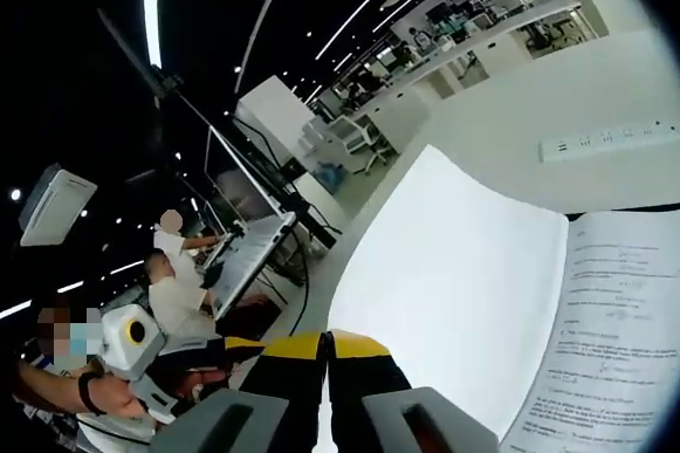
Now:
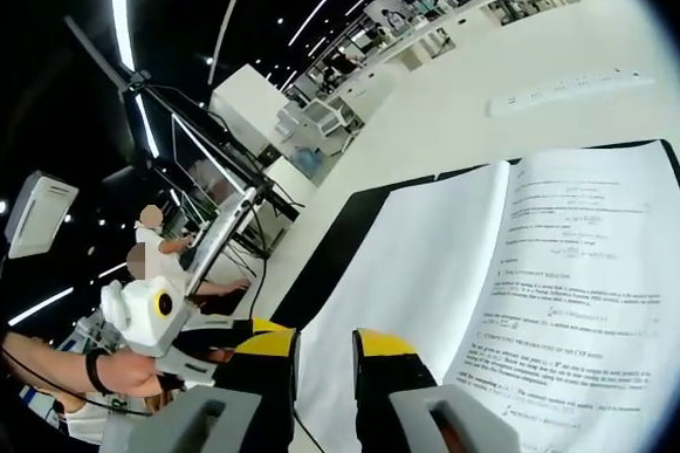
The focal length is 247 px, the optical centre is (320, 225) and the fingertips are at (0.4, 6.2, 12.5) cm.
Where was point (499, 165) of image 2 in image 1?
[559, 221]
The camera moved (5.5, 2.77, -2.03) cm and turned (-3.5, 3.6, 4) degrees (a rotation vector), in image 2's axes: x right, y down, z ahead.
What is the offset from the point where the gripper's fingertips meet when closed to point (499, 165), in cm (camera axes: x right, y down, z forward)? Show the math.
Match in image 1: (559, 221)
Lens distortion: too large to triangulate
Depth by eye ≈ 19.3 cm
Right of the camera ≈ 17.6 cm
Down from the camera ≈ -5.9 cm
From the fingertips = (right, down, depth) - fingertips = (17.6, -5.9, 19.3) - (0.4, 6.2, 12.5) = (17.2, -12.1, 6.8) cm
Between the fingers? no
